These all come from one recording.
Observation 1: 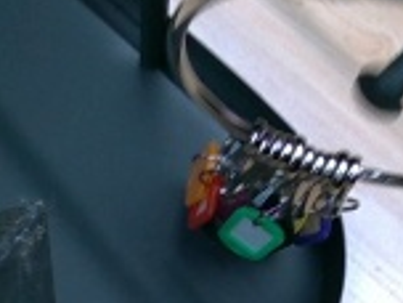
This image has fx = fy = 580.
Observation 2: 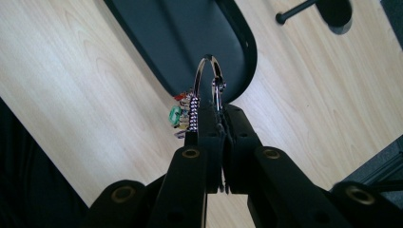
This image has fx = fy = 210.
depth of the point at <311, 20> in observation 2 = 351 millimeters.
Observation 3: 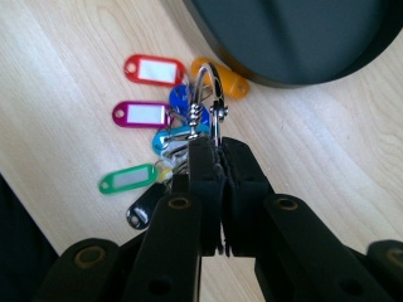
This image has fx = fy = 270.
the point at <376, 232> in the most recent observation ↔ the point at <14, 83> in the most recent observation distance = 324 millimeters.
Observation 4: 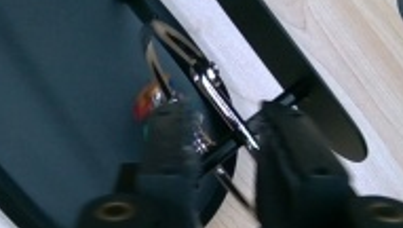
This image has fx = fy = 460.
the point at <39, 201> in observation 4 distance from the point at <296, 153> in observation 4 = 251 millimeters.
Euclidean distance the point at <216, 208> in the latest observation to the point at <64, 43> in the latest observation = 150 millimeters.
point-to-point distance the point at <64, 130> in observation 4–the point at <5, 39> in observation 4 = 70 millimeters.
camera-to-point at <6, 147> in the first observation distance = 273 millimeters.
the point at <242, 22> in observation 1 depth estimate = 312 millimeters.
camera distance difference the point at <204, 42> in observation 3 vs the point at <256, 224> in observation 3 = 130 millimeters.
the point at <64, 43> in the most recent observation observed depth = 302 millimeters.
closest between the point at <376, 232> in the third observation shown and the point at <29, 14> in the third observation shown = The point at <29, 14> in the third observation shown.
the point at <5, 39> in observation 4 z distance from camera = 296 millimeters.
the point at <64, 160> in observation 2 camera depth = 304 millimeters.
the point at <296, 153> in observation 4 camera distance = 84 millimeters.
